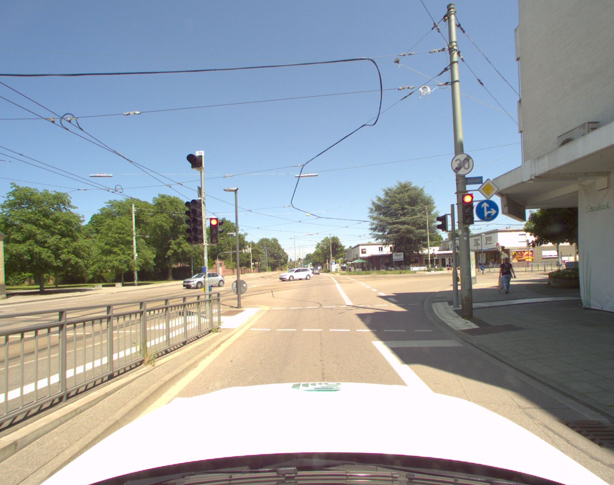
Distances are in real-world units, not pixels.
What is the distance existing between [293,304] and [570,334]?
30.1 feet

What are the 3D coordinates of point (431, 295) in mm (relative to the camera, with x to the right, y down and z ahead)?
(5975, 2535, 14300)

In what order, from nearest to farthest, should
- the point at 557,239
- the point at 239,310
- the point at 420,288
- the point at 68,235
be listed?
the point at 239,310
the point at 557,239
the point at 420,288
the point at 68,235

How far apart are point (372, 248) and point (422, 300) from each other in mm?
64861

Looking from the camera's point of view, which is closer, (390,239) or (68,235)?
(68,235)

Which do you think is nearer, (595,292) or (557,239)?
(595,292)

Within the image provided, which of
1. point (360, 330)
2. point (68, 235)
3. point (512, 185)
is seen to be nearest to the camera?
point (360, 330)

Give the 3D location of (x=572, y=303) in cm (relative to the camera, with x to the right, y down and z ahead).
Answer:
(789, 179, 877)

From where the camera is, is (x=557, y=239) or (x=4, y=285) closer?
(x=557, y=239)

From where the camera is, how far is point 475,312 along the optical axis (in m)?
8.79

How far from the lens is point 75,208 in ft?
97.7

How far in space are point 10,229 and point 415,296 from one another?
103 ft

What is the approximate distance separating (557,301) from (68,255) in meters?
33.8

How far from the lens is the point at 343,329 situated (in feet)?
23.7

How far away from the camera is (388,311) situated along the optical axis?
10.2m

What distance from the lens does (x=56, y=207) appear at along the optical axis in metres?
28.5

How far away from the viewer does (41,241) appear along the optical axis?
2533 centimetres

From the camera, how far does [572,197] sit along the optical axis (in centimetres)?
897

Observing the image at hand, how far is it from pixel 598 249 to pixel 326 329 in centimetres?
692

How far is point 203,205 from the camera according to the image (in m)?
9.69

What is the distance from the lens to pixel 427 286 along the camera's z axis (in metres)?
19.9

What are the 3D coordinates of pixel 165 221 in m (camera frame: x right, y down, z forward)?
(-21.60, -3.05, 47.19)

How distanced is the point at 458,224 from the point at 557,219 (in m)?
9.16
